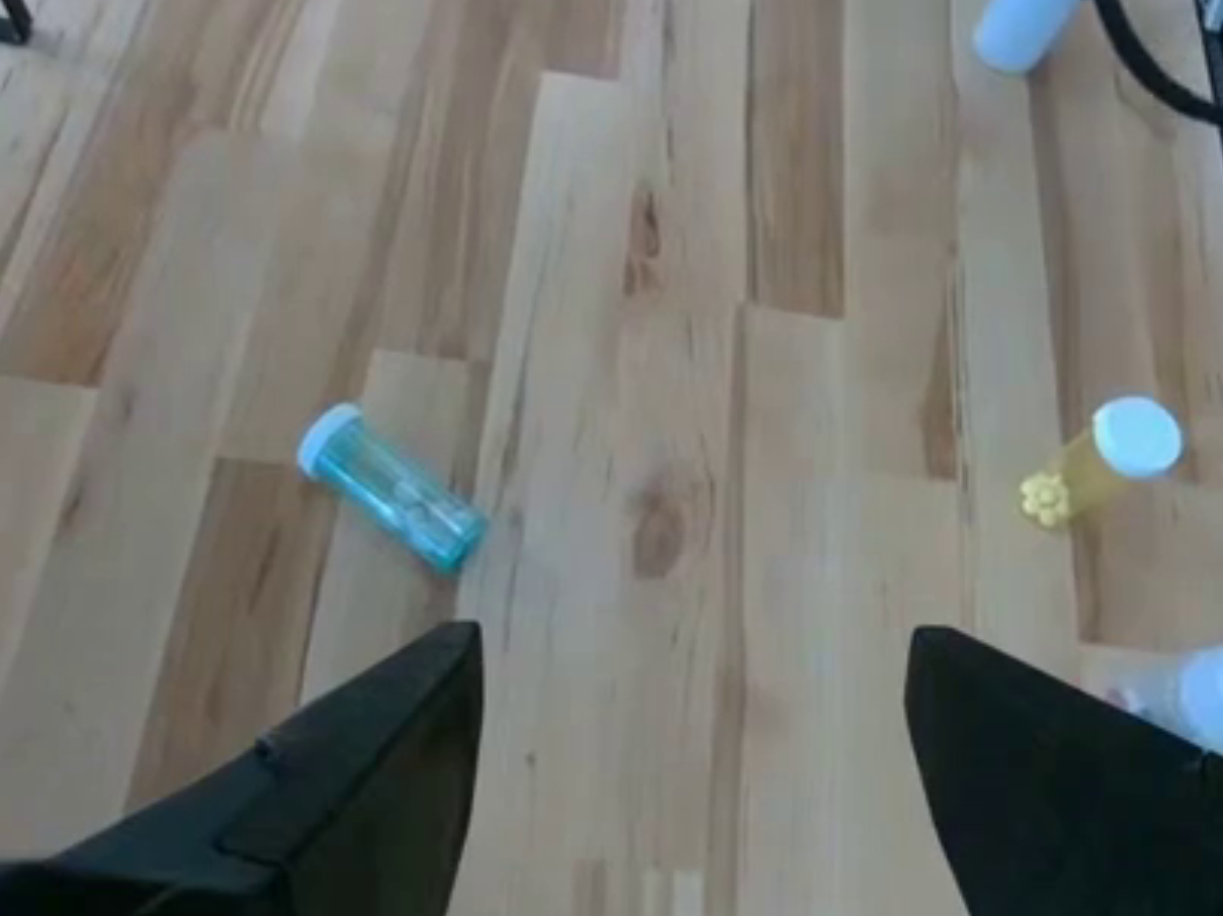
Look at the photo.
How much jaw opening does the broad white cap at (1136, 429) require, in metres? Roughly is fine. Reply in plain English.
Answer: 0.03 m, roughly.
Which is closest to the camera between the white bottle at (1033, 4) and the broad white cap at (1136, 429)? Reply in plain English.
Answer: The broad white cap is nearer.
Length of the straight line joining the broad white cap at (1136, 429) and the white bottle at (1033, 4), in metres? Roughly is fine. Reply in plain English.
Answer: My estimate is 0.22 m.
